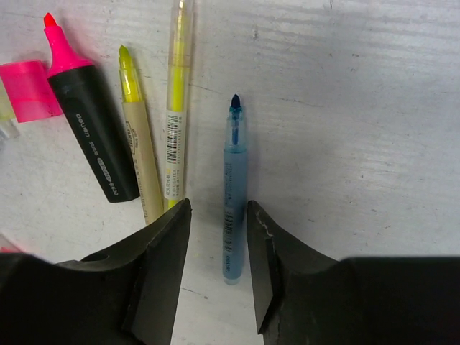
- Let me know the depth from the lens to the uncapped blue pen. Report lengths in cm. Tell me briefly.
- Close to 14 cm.
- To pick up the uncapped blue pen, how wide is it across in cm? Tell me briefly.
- I'd say 1 cm.
